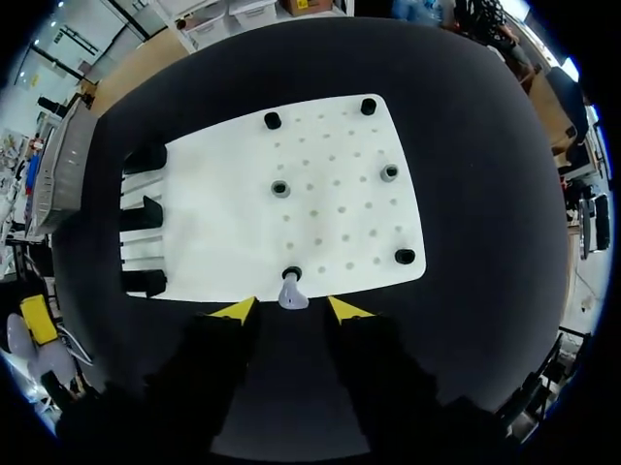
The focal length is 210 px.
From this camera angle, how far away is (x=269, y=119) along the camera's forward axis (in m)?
0.145

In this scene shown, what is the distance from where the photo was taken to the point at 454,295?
0.130 metres

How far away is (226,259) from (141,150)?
136mm

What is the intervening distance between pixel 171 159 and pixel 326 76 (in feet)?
0.567

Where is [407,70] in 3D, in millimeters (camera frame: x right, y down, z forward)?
(117, -168, 149)

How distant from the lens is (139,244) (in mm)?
166

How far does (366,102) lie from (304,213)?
103 millimetres

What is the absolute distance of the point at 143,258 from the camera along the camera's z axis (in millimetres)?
164

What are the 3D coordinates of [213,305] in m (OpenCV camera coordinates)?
(-0.072, 0.068, 0.156)

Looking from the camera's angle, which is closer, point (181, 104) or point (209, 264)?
point (209, 264)

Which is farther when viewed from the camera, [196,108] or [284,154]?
[196,108]

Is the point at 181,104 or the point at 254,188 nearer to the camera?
the point at 254,188

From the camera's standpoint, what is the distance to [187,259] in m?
0.157

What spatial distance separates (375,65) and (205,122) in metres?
0.187

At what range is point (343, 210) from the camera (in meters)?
0.144

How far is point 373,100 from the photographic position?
0.440ft

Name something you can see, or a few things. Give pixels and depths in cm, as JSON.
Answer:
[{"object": "small lilac-white earbud", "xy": [291, 293], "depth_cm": 11.4}]

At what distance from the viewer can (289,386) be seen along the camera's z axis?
0.467 ft
